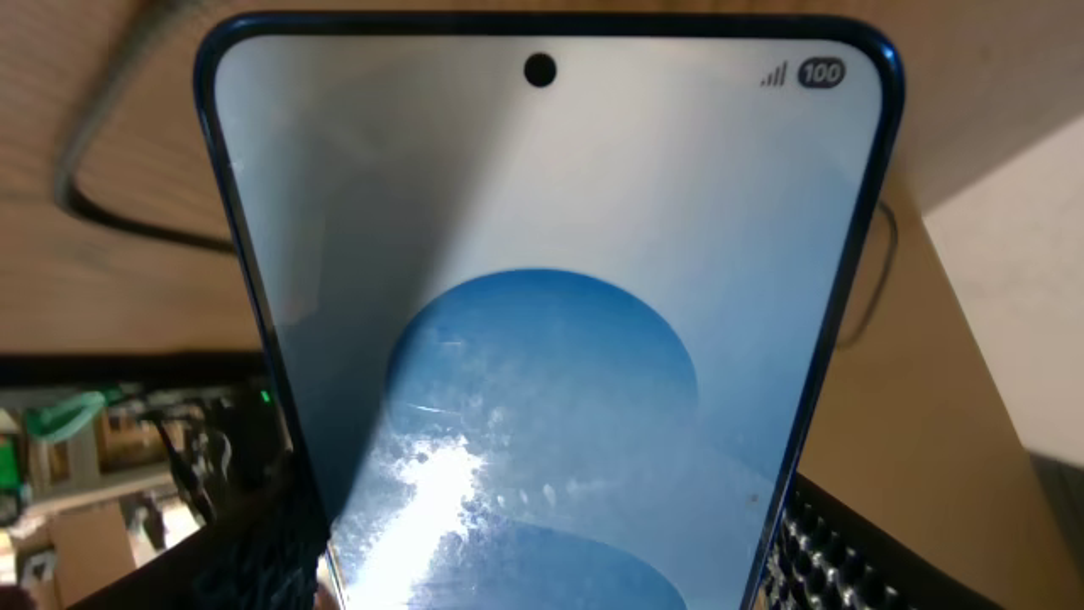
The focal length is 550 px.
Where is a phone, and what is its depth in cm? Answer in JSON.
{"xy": [551, 197], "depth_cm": 6.4}
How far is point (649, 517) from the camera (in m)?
0.086
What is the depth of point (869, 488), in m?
0.812
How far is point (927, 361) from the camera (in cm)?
81.1
